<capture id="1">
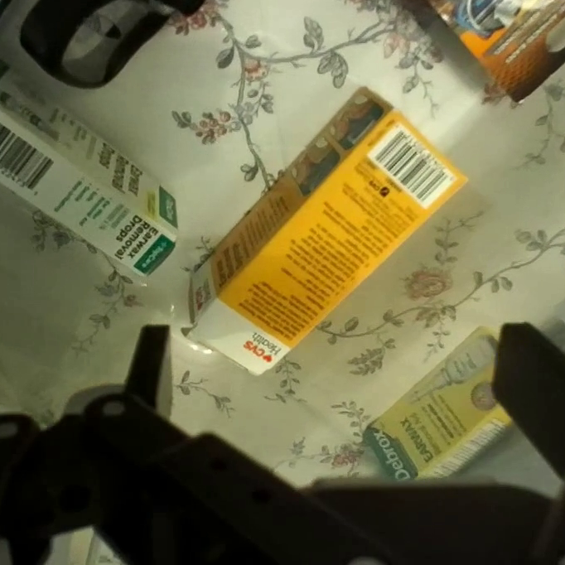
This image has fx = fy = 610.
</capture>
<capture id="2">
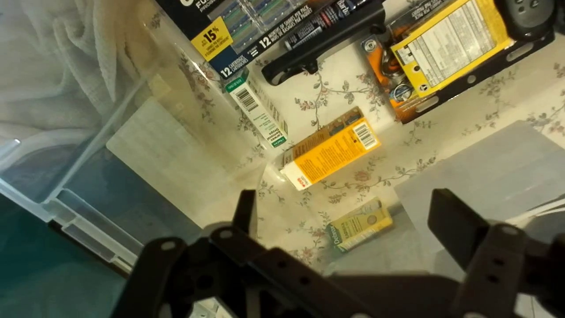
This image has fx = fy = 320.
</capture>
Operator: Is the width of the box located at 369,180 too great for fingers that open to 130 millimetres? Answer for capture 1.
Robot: No.
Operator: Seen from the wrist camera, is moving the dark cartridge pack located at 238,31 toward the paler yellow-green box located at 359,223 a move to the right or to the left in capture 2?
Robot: Right.
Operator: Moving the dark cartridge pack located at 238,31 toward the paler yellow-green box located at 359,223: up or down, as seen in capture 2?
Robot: Down.
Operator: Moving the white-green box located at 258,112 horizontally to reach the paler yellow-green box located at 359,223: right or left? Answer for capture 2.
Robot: Right.
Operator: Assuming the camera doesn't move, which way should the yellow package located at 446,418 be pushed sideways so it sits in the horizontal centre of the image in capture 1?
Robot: Left.
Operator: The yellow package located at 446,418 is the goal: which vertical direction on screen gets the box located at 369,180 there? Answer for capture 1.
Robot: Down.
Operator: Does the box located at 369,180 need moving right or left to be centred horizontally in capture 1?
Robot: Left.
